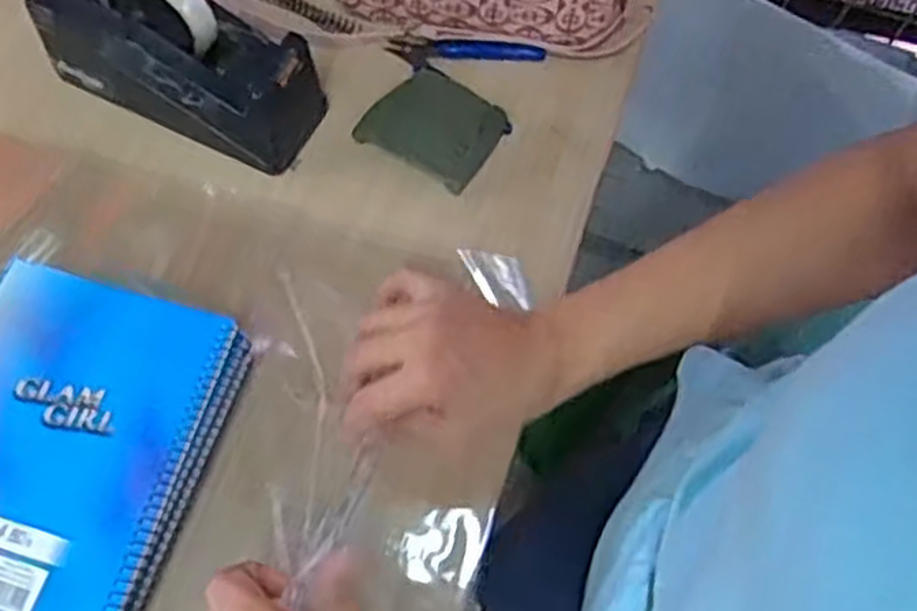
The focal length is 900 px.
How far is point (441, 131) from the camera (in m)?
0.64
